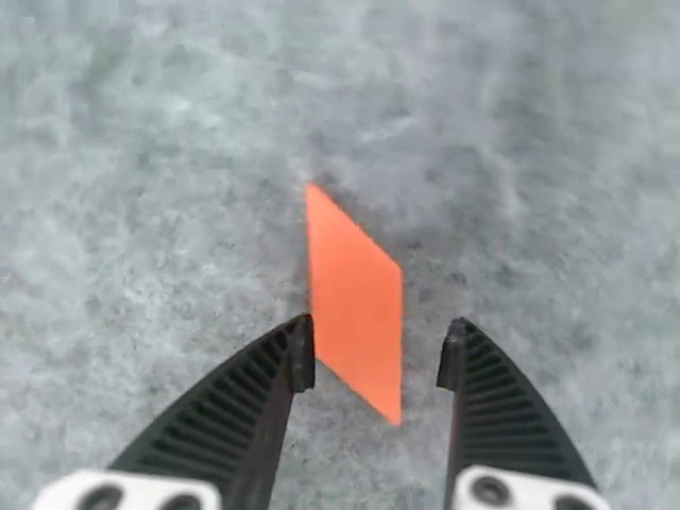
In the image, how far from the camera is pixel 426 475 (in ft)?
0.517

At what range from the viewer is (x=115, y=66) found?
0.129m

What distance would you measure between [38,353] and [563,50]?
176 mm

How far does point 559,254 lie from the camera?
152 millimetres

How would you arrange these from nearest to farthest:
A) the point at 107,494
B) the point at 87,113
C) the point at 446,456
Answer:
the point at 107,494, the point at 87,113, the point at 446,456

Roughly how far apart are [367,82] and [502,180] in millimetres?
50

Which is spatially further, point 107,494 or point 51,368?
point 51,368

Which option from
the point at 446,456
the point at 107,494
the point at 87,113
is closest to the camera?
the point at 107,494

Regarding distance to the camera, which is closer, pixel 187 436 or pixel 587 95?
pixel 187 436

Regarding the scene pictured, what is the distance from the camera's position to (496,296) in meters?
0.151

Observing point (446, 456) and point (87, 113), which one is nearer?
point (87, 113)

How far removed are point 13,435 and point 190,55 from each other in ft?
0.394

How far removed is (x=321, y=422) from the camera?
0.492 feet

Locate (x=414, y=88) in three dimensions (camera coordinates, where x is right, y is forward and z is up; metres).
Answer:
(0.019, 0.139, 0.048)

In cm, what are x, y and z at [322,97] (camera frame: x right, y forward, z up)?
(-0.8, 13.6, 4.5)

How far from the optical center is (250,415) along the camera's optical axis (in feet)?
0.300

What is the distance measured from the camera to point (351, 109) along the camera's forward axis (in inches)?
5.42

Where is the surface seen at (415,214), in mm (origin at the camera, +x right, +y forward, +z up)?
(20, 144, 12)

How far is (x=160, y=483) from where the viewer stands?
0.073 m

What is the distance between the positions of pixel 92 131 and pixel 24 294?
4.9cm

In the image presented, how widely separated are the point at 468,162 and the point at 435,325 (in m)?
0.051

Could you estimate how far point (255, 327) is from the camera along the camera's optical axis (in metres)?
0.143

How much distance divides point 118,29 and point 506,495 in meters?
0.140
